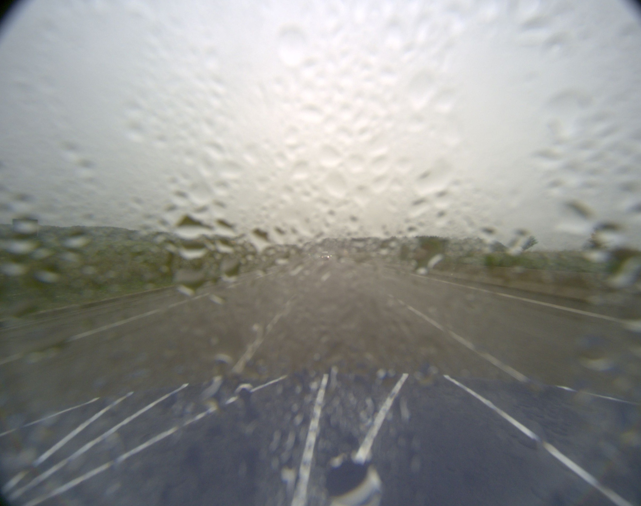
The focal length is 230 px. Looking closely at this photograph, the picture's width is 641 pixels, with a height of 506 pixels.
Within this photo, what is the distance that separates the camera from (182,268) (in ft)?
62.2

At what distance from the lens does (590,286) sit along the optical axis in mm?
6319

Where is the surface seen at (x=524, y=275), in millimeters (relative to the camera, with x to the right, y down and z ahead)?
(7555, 814, 8455)

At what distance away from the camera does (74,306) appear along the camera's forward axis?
388 inches

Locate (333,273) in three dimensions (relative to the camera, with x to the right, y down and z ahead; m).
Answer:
(1.12, 1.77, 20.12)

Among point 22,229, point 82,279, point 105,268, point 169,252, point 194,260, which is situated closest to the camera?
point 82,279

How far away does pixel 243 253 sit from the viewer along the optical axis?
1494 inches

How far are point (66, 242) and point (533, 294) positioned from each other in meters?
23.1

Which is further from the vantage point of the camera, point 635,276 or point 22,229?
point 22,229

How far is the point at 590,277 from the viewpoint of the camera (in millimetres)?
6608

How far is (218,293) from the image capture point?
1114 cm

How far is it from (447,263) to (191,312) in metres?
14.5

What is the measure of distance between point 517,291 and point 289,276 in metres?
13.8

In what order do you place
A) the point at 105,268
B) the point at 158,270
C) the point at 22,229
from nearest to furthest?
the point at 105,268 → the point at 158,270 → the point at 22,229

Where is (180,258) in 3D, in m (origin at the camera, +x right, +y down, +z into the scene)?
(-12.20, 0.47, 20.89)

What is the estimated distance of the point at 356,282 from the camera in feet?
43.0

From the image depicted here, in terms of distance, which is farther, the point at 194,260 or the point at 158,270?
the point at 194,260

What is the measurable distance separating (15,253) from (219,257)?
17113mm

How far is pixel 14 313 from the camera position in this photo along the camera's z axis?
8.27 m

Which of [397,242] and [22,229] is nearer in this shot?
[397,242]

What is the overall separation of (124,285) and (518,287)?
19.1 meters

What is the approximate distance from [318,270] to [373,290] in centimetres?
1430

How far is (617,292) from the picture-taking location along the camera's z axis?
18.6 ft
